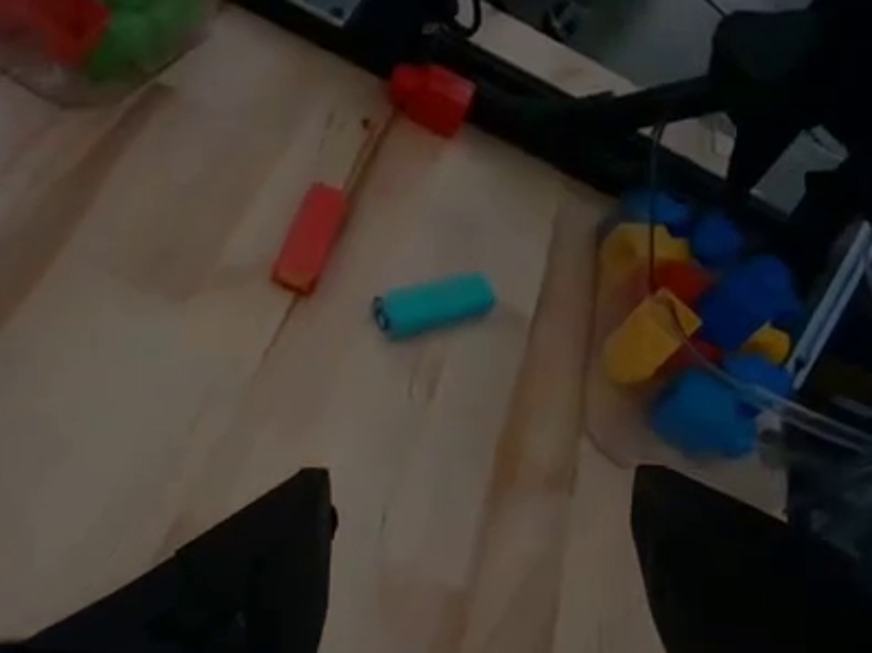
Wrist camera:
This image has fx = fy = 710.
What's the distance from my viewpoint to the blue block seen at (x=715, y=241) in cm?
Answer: 49.2 cm
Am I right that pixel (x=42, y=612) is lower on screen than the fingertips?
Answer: yes
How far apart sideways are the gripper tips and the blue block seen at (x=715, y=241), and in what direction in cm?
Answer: right by 19.0 cm
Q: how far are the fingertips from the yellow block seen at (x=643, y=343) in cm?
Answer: 33.4 cm
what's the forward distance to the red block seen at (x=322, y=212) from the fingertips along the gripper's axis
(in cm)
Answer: 33.3 cm
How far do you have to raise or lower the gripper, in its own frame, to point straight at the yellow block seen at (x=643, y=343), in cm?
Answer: down by 6.8 cm
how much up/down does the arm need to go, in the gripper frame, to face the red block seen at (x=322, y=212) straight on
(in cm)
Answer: up by 0.5 cm
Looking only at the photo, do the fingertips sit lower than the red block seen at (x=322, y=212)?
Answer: yes
